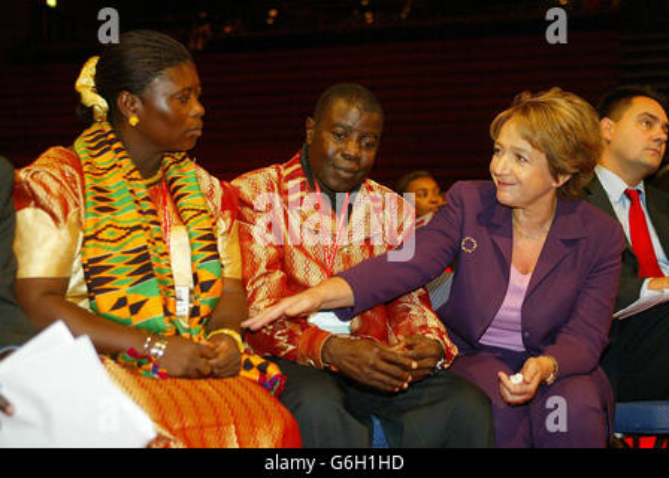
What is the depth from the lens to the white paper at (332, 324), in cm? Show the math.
Opposite edges: (309, 315), (350, 332)
Real size parallel to the image plane: about 15.4 cm
Size in pixels = sqrt((350 - 309)^2 + (332 - 315)^2) = 44 px
Focal length: about 720 px
Depth = focal length * real size / size in pixels = 720 * 15.4 / 44 = 252.0 cm
